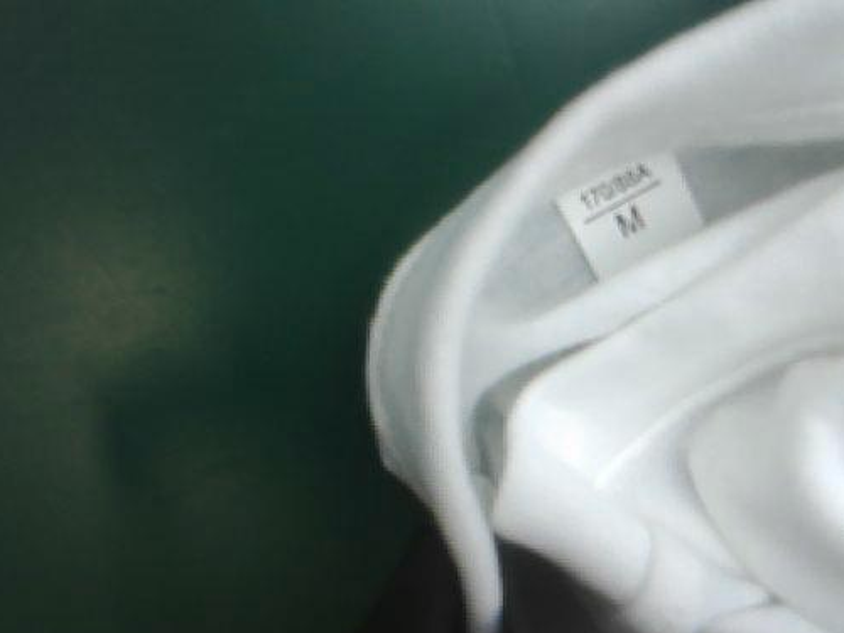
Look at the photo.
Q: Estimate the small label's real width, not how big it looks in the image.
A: 1.5 cm
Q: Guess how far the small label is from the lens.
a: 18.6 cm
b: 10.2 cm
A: b: 10.2 cm
